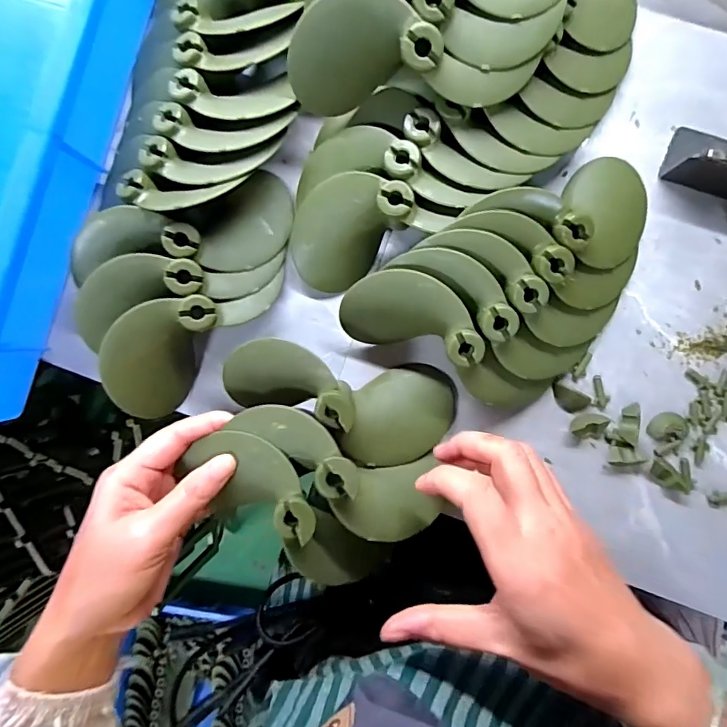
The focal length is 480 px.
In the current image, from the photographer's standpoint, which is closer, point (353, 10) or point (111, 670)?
point (353, 10)

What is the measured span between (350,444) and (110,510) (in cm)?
14.4

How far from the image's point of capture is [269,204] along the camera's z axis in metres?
0.348

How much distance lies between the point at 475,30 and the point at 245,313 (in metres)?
0.223

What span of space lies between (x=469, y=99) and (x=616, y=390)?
0.215m

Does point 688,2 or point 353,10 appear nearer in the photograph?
point 353,10

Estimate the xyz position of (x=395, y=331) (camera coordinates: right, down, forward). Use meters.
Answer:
(0.021, -0.022, 0.317)

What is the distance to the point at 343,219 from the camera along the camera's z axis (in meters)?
0.320

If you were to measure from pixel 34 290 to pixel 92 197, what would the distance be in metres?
0.086

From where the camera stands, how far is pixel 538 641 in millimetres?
241

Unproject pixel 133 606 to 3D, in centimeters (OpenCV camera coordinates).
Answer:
(-13.4, 14.1, 29.3)

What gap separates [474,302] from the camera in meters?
0.298

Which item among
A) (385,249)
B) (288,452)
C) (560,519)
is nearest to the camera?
(560,519)

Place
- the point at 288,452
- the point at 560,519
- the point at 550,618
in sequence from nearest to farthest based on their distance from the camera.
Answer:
the point at 550,618 → the point at 560,519 → the point at 288,452

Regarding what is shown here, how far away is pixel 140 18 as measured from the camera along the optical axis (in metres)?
0.343

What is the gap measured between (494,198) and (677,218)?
145 millimetres

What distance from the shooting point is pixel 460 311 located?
0.292 meters

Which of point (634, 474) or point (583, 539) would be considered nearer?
point (583, 539)

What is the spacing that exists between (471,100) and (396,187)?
6.8 centimetres

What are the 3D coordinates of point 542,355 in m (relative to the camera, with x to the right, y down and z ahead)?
(0.118, -0.006, 0.314)

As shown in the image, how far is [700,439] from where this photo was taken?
324 mm

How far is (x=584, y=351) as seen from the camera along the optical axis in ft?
1.083

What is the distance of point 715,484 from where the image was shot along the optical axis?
0.324 m
